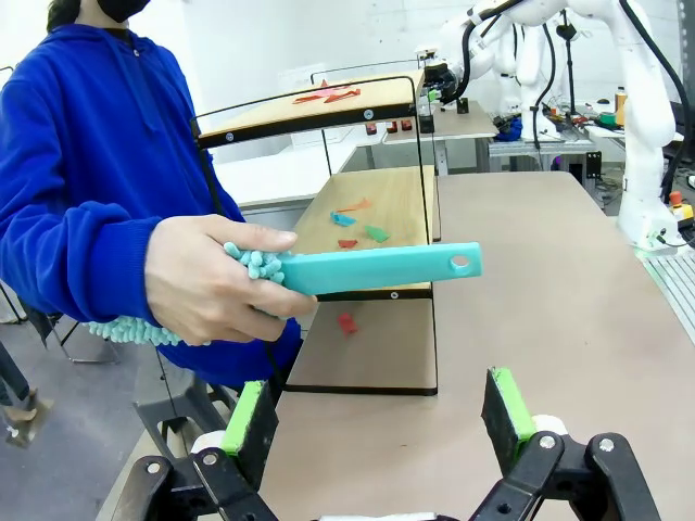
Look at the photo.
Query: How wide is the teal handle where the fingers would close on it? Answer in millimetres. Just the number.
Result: 25
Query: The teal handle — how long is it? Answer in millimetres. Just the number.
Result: 128
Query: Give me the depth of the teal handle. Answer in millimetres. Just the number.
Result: 255
